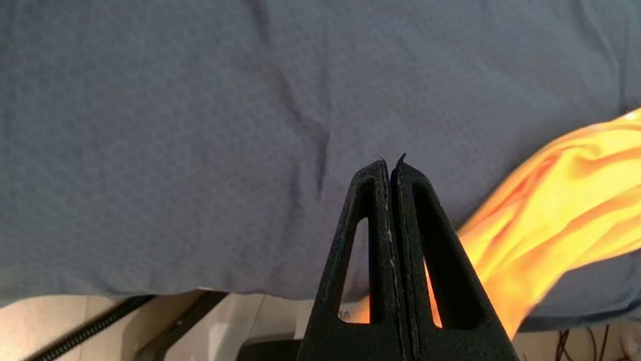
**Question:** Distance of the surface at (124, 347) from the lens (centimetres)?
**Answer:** 78.0

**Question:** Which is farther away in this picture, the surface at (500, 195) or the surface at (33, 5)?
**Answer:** surface at (500, 195)

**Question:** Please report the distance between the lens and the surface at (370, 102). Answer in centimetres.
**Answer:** 31.5

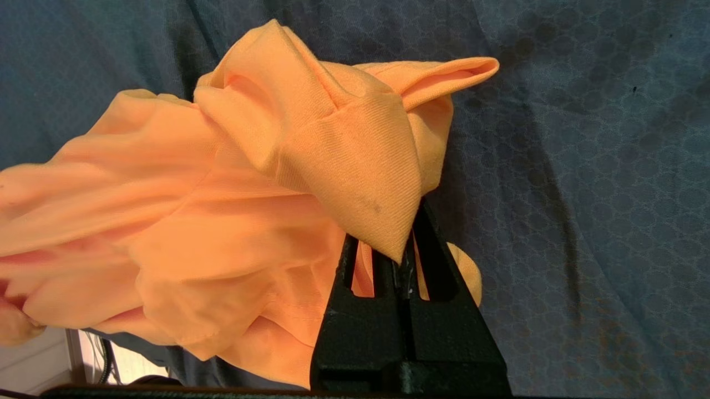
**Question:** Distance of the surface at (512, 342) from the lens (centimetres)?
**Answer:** 20.2

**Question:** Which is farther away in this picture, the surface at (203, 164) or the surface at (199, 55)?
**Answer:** surface at (199, 55)

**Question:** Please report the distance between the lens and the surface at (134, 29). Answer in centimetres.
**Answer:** 24.8

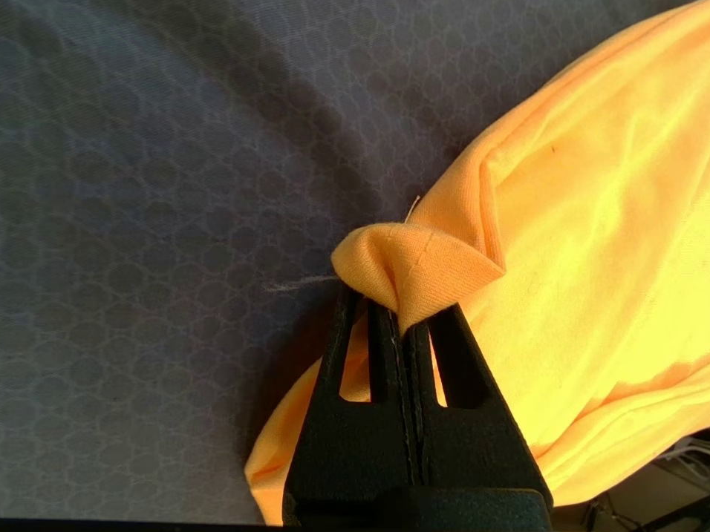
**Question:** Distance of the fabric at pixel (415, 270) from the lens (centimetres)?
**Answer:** 10.3

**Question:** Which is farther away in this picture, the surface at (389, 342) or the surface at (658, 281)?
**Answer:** surface at (658, 281)

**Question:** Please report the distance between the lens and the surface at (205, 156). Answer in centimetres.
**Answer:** 10.4

